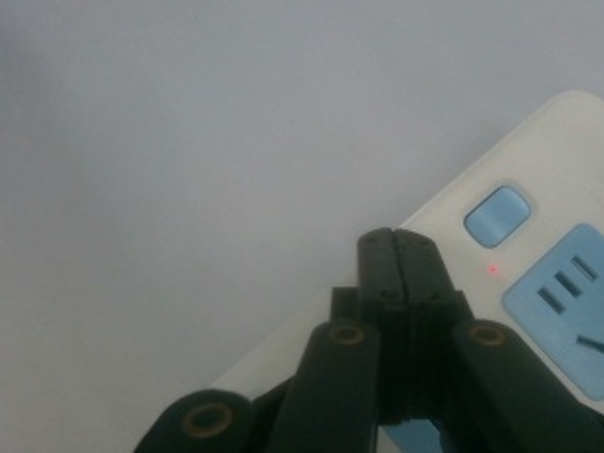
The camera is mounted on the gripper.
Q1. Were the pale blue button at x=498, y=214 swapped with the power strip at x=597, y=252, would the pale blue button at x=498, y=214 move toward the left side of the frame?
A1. no

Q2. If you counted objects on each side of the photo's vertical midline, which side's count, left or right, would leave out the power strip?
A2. left

